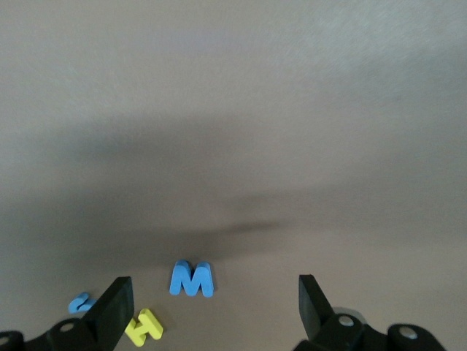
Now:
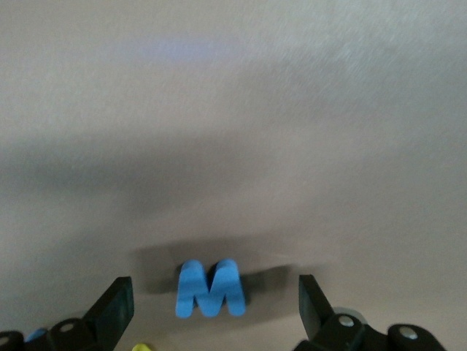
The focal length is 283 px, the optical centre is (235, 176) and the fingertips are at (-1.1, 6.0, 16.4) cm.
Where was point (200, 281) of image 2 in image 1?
[186, 274]
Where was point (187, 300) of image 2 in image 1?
[177, 284]
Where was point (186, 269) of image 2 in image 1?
[178, 266]
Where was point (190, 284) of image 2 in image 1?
[180, 274]
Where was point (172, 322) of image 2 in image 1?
[166, 296]
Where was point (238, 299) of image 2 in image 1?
[209, 287]
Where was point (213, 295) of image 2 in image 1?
[193, 283]
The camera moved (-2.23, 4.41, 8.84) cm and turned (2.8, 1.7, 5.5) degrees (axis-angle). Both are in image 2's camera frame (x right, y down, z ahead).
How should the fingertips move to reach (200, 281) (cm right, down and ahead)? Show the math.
In image 1: (186, 274)
Lens distortion: small
Corrected for the turn = (186, 274) rotated by (-2.8, -1.7, -5.5) degrees = (187, 295)
Parallax in y = 295 - 281 = 14 px
Pixels from centre = 295 - 176 = 119 px
Depth = (focal length * move down - pixels from centre * move ahead) / parallax = (283 * 4.41 - 119 * 8.84) / 14 = (1248.03 - 1051.96) / 14 = 196.07 / 14 = 14.0 cm
Right of the camera = (x - centre x) * depth / focal length = (200 - 235) * 14.0 / 283 = -1.7 cm
Down from the camera = (y - centre y) * depth / focal length = (281 - 176) * 14.0 / 283 = 5.2 cm
From the fingertips = (right, down, depth) - fingertips = (-1.7, 5.2, 14.0) - (-1.1, 6.0, 16.4) = (-0.6, -0.8, -2.4) cm
Would the fingertips close on that exact spot? yes
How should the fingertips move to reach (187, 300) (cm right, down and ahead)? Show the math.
In image 1: (177, 284)
Lens distortion: small
Corrected for the turn = (177, 284) rotated by (-2.8, -1.7, -5.5) degrees = (179, 307)
Parallax in x = 179 - 187 = -8 px, too small to triangulate
Depth ≈ 15.6 cm
Right of the camera = (x - centre x) * depth / focal length = (187 - 235) * 15.6 / 283 = -2.6 cm
Down from the camera = (y - centre y) * depth / focal length = (300 - 176) * 15.6 / 283 = 6.8 cm
From the fingertips = (right, down, depth) - fingertips = (-2.6, 6.8, 15.6) - (-1.1, 6.0, 16.4) = (-1.5, 0.8, -0.8) cm
Would the fingertips close on that exact spot? yes
